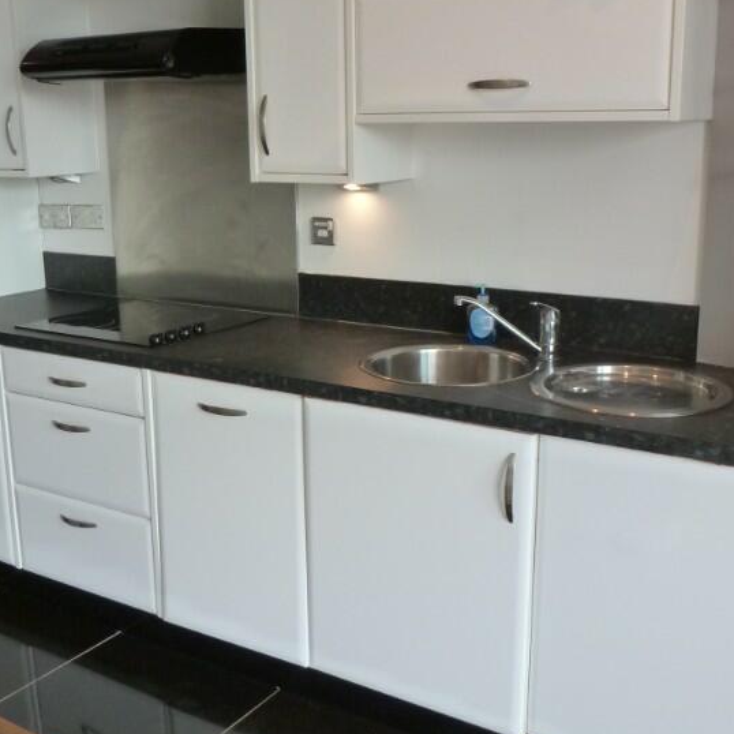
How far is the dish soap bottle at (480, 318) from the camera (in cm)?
265.8
